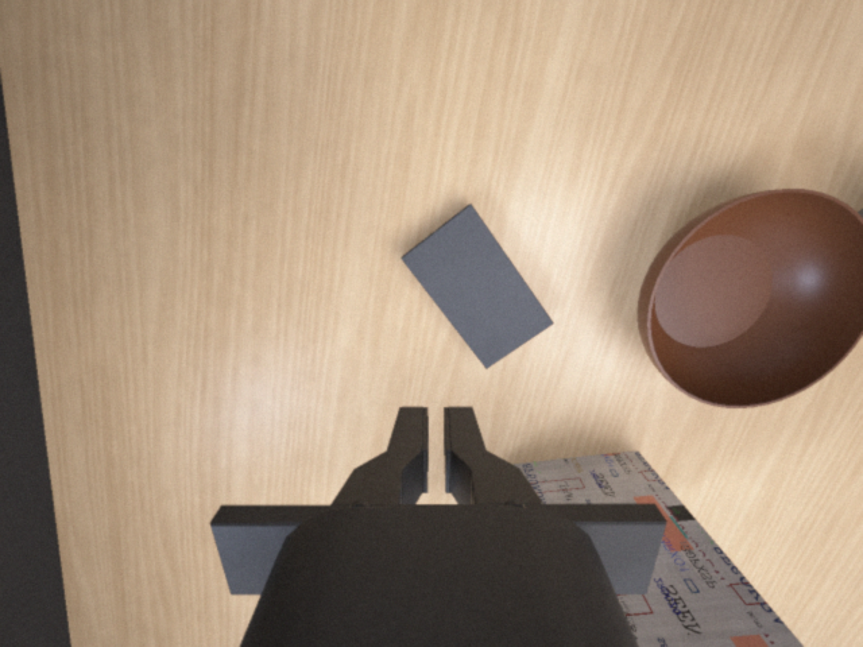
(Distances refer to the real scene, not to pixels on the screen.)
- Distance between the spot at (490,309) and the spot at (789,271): 22.3 centimeters
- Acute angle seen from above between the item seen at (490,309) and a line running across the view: 53°
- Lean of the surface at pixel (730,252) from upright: 90°
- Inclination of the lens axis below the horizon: 74°
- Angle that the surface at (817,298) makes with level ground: 53°
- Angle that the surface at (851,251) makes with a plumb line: 13°
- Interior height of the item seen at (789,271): 4.6 centimeters
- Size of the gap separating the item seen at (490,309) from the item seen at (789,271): 5.6 centimeters
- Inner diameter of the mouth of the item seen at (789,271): 14.3 centimeters
